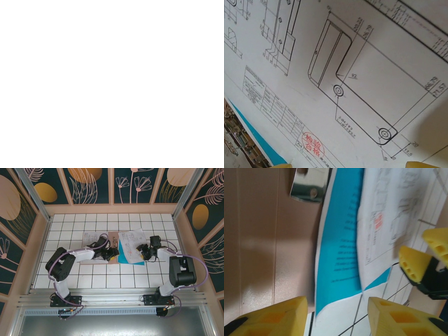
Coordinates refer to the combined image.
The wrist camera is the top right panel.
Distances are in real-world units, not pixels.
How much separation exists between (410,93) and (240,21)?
0.138 metres

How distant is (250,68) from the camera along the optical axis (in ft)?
0.576

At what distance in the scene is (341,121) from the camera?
12.6cm

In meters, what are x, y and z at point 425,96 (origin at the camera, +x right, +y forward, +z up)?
(0.040, 0.086, -0.006)

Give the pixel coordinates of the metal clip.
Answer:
(229,123)

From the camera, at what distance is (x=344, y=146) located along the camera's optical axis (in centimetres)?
13.3

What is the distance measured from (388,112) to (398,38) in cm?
3.7

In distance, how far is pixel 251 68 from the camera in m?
0.175

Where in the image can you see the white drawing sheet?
(384, 68)

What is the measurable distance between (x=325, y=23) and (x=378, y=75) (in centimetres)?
3.9

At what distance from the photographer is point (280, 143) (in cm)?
19.1

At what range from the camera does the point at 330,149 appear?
5.67 inches

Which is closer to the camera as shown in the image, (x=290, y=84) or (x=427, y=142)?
(x=427, y=142)

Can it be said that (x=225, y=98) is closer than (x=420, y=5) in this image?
No

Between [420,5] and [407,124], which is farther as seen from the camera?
[407,124]

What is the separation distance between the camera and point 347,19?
0.098 meters

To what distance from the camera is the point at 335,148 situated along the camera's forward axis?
14.0cm

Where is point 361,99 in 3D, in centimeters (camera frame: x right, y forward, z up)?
(1.4, 10.9, -0.9)

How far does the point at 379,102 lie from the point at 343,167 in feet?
0.224
